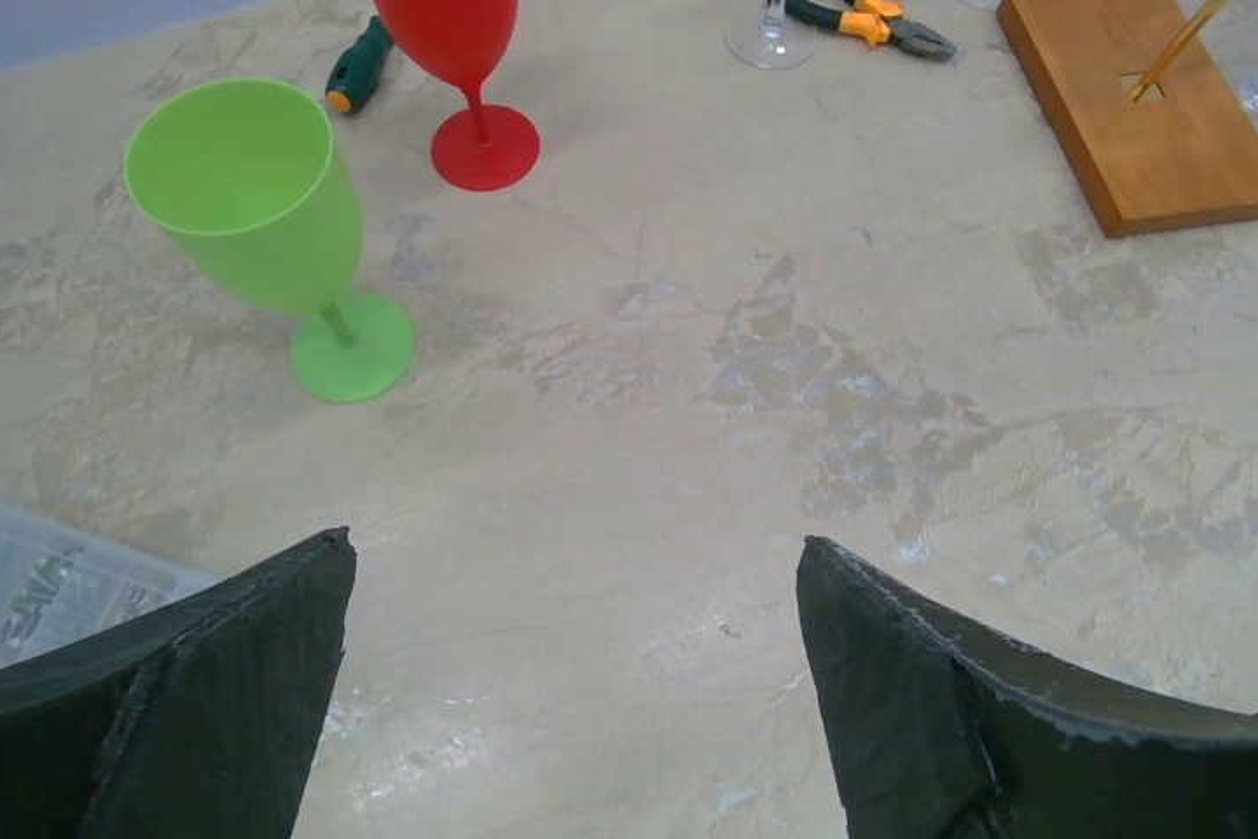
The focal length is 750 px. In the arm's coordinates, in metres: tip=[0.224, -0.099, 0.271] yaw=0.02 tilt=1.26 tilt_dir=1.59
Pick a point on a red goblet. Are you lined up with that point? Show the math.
Red goblet: at (453, 35)
Spot straight below the gripper: (599, 678)
Gap right in the image ~ -0.077 m
Gap up in the image ~ 0.308 m
Image right, in the arm's axes = (cos(yaw), sin(yaw)) = (cos(0.02), sin(0.02)) = (1.000, 0.020)
Image up, in the arm's axes = (-sin(yaw), cos(yaw)) = (-0.020, 1.000)
Move = gap right * image right + gap up * image up = -0.077 * (1.000, 0.020) + 0.308 * (-0.020, 1.000) = (-0.083, 0.306) m
Goal = tip + move = (0.224, -0.099) + (-0.083, 0.306) = (0.141, 0.207) m
Distance to move = sqrt((-0.083)**2 + 0.306**2) = 0.317 m
Lined up (within 0.02 m)? 0.317 >= 0.02, so no
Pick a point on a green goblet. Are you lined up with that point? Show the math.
Green goblet: at (236, 173)
Spot straight below the gripper: (599, 678)
Gap right in the image ~ -0.170 m
Gap up in the image ~ 0.211 m
Image right, in the arm's axes = (cos(yaw), sin(yaw)) = (cos(0.02), sin(0.02)) = (1.000, 0.020)
Image up, in the arm's axes = (-sin(yaw), cos(yaw)) = (-0.020, 1.000)
Move = gap right * image right + gap up * image up = -0.170 * (1.000, 0.020) + 0.211 * (-0.020, 1.000) = (-0.174, 0.208) m
Goal = tip + move = (0.224, -0.099) + (-0.174, 0.208) = (0.050, 0.109) m
Distance to move = sqrt((-0.174)**2 + 0.208**2) = 0.271 m
Lined up (within 0.02 m)? 0.271 >= 0.02, so no
